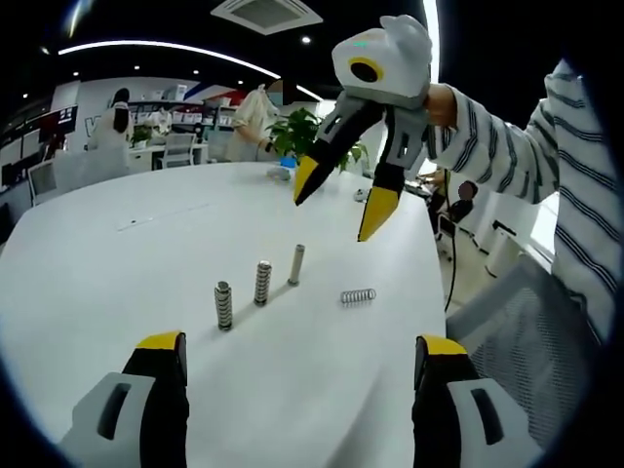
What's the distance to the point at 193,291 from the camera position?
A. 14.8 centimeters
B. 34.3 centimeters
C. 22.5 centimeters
C. 22.5 centimeters

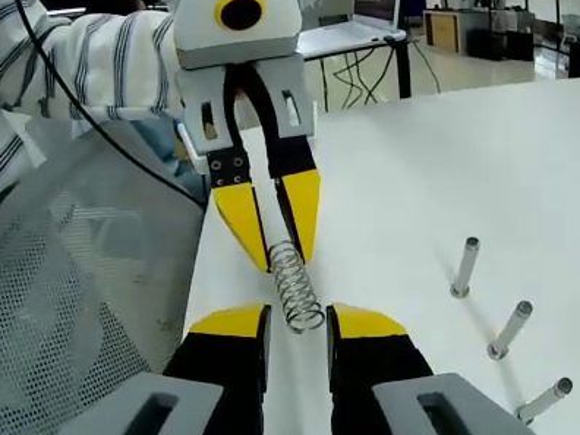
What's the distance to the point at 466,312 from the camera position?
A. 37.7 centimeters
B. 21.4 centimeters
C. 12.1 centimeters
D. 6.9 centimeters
B. 21.4 centimeters

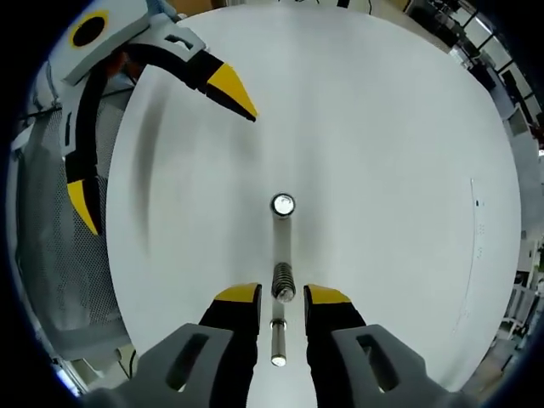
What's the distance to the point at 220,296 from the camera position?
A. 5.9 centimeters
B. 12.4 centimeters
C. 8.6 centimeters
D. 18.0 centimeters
C. 8.6 centimeters

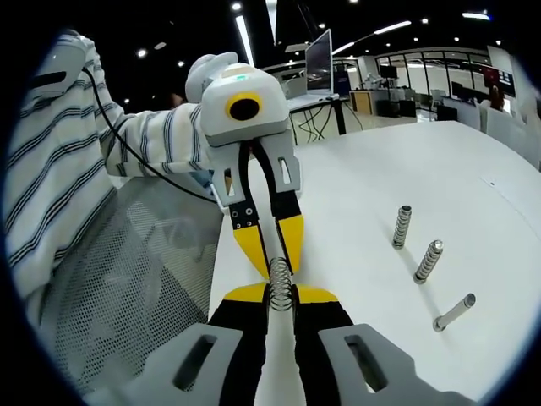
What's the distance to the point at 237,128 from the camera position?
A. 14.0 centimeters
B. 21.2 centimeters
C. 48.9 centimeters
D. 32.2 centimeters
A. 14.0 centimeters

